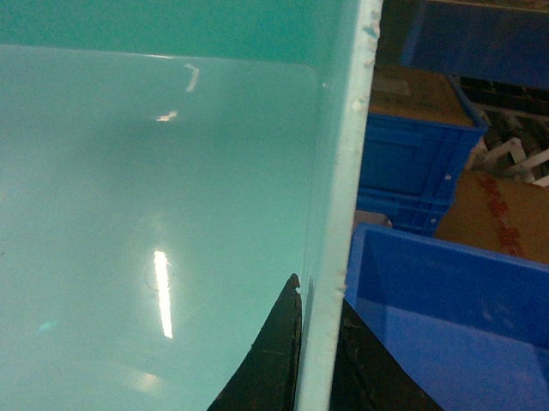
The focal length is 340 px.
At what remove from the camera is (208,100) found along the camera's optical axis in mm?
175

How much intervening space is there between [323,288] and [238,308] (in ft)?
0.29

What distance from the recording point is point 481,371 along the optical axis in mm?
567

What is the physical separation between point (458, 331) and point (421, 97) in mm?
498

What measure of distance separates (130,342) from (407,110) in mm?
673

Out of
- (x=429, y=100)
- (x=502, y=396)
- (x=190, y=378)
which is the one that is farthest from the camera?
(x=429, y=100)

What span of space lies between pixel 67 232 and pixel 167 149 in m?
0.07

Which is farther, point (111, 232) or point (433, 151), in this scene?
point (433, 151)

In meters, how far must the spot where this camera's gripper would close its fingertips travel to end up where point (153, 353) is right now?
0.09

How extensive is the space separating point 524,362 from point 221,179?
0.67m

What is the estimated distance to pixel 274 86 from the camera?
17.0cm

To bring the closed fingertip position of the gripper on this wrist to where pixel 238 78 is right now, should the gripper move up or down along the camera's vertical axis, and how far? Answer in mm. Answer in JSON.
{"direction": "up", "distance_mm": 91}

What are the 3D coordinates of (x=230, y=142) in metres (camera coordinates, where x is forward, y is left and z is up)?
(0.171, 0.025, 0.035)

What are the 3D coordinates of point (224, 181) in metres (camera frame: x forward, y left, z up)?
(0.168, 0.027, 0.015)

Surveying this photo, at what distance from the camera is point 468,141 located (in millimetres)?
641

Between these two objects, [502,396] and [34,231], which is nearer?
[34,231]

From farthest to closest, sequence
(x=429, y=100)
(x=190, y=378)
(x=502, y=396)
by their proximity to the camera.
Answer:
(x=429, y=100) > (x=502, y=396) > (x=190, y=378)

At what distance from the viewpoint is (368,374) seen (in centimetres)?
6.6

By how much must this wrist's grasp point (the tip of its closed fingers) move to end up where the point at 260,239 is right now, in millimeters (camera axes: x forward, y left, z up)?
(57, 18, 11)

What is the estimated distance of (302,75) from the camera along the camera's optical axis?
0.17 m

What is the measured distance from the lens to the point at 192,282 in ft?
0.51

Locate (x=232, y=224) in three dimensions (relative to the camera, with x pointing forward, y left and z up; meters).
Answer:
(0.161, 0.022, -0.006)

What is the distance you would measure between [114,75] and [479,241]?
34.68 inches

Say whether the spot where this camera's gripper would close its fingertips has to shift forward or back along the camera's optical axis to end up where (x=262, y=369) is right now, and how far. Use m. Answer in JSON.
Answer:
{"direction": "back", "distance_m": 0.034}

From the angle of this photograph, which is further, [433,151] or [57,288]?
[433,151]

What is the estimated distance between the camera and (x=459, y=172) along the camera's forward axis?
0.68 metres

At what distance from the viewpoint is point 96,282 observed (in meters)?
0.16
